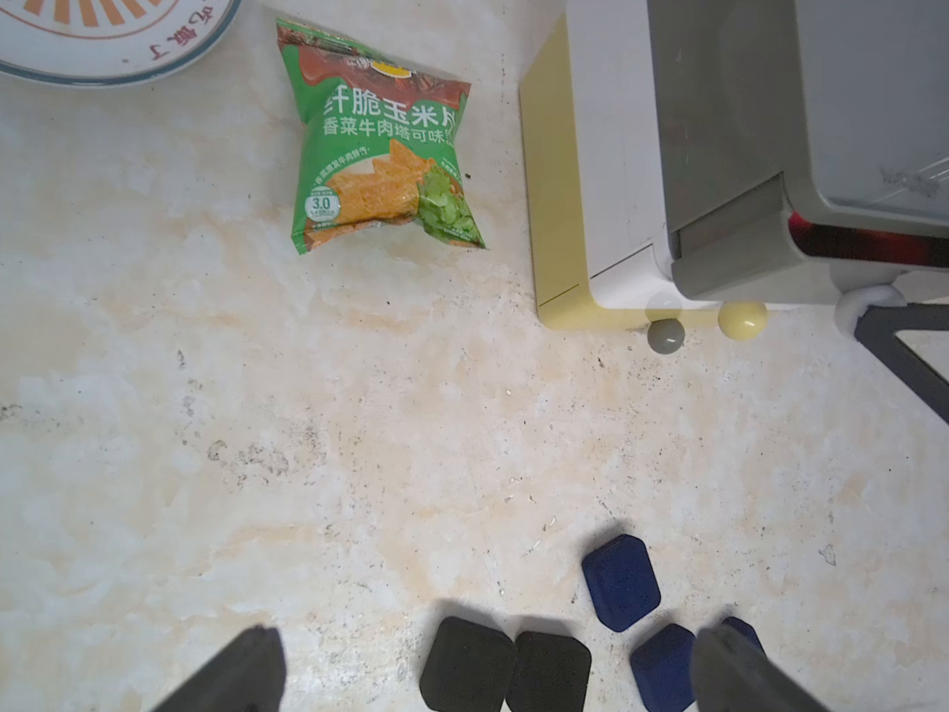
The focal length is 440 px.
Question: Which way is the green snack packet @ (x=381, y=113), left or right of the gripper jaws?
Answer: Hmm, left.

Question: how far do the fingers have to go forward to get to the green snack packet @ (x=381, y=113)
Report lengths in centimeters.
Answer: 25.2 cm along the approach axis.

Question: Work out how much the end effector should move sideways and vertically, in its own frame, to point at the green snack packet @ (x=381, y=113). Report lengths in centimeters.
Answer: You'd move 5.6 cm to the left and 10.6 cm up.

